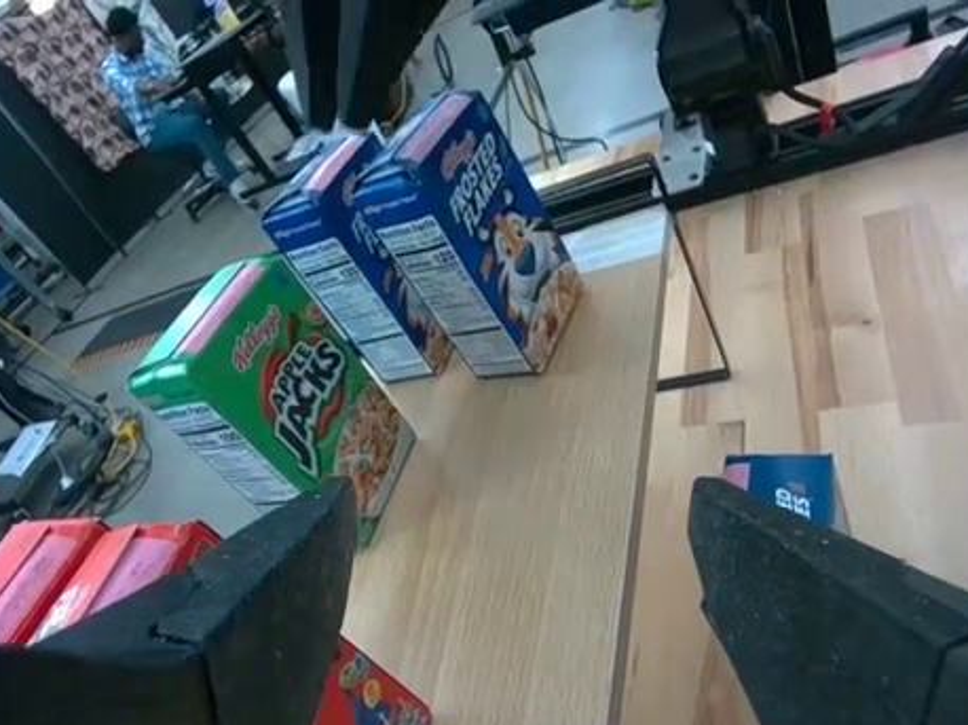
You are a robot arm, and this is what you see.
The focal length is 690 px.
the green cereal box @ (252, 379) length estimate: 126 mm
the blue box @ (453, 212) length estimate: 134 mm
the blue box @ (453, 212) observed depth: 306 mm
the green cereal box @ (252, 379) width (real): 79 mm
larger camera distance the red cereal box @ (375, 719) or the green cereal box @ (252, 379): the green cereal box
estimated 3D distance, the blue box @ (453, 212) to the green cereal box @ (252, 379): 114 mm
